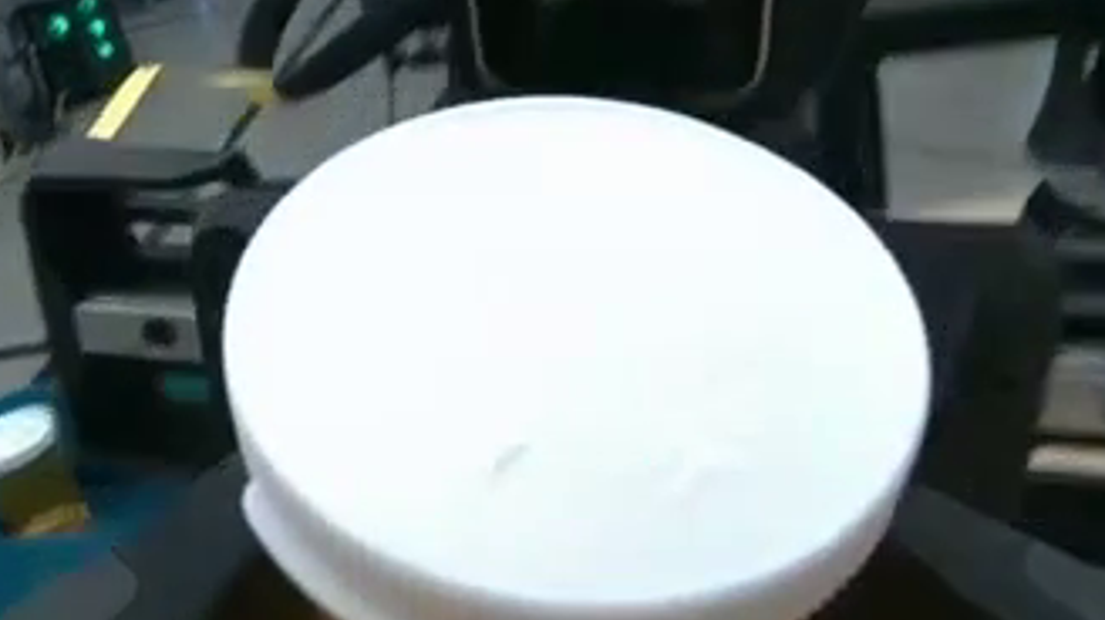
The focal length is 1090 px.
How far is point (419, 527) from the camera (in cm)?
6.1
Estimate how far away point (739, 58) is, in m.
0.159
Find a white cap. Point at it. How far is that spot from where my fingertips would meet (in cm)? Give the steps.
Where the fingertips would meet: pixel (544, 463), depth ~ 11.0 cm
White cap: pixel (581, 342), depth ~ 7.0 cm
Forward = object depth - fingertip depth = 7.0 - 11.0 = -4.0 cm
Right of the fingertips ~ -0.1 cm
Down from the fingertips ~ -1.5 cm
Distance = sqrt(forward**2 + right**2 + down**2) = sqrt((-4.0)**2 + (-0.1)**2 + (-1.5)**2) = 4.3 cm
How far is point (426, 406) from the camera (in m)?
0.066
